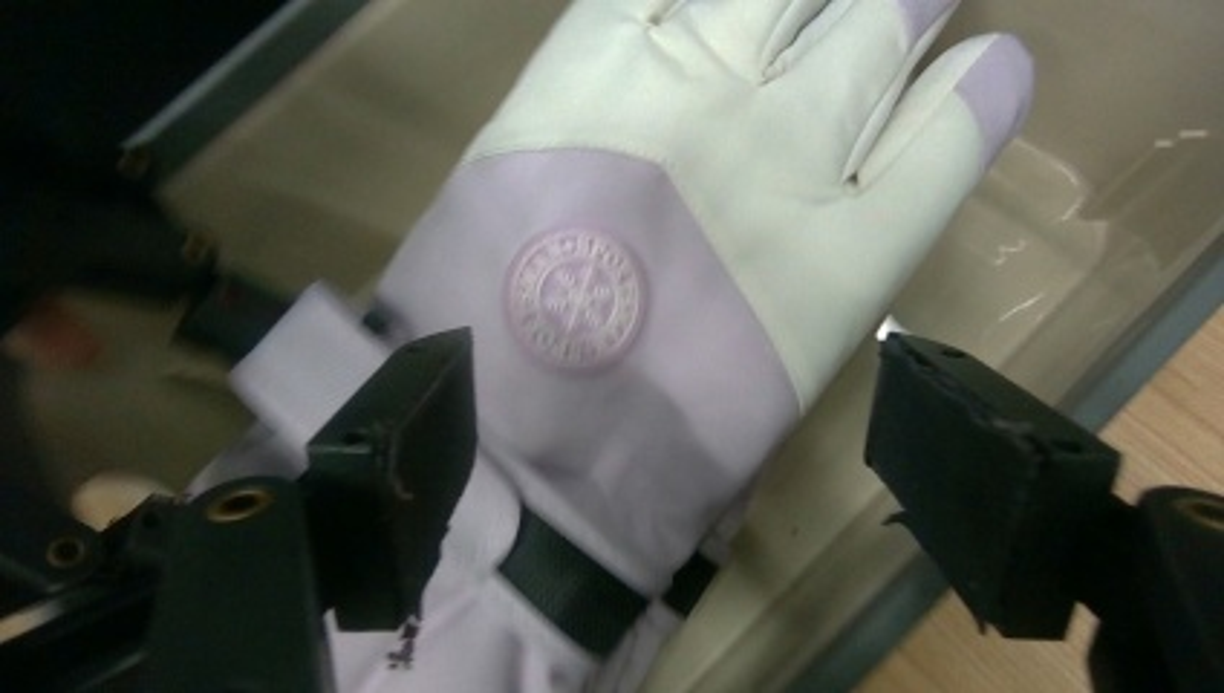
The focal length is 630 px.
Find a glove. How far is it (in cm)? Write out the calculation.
Position in the image: (711, 180)
Edge pixels: (442, 193), (779, 437)
Span in pixels = sqrt((779 - 442)^2 + (437 - 193)^2) = 416 px
Actual span: about 9.3 cm
Distance = focal length * actual span / span in pixels = 630 * 9.3 / 416 = 14.1 cm
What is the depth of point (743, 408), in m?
0.125
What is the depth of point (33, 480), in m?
0.103
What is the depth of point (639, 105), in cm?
13.6
